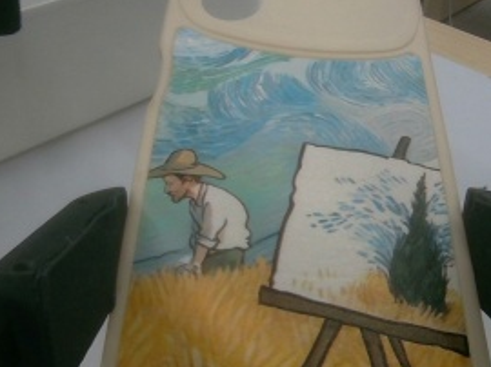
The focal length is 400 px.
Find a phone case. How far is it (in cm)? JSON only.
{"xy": [297, 287], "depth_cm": 7.2}
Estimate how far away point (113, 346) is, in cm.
7.3
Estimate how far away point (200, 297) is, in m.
0.072
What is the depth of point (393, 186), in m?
0.081
